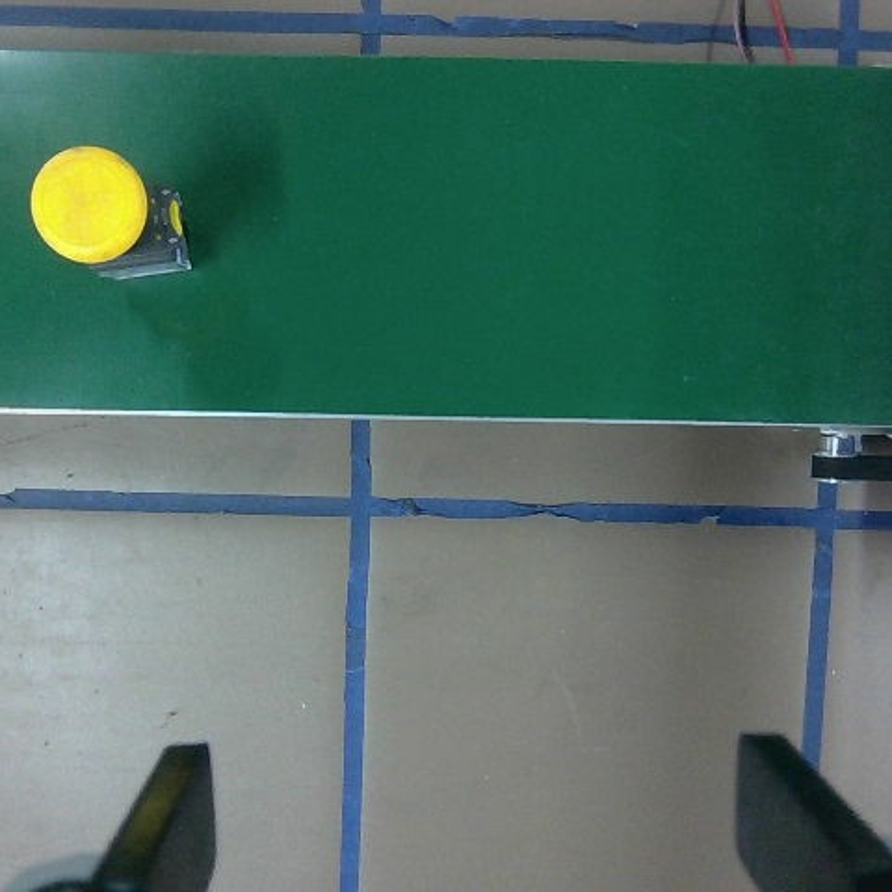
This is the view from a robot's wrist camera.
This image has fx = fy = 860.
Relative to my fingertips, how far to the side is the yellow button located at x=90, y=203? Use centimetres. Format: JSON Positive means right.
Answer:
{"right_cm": -12.5}
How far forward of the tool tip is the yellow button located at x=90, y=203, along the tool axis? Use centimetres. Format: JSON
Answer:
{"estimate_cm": 15.9}
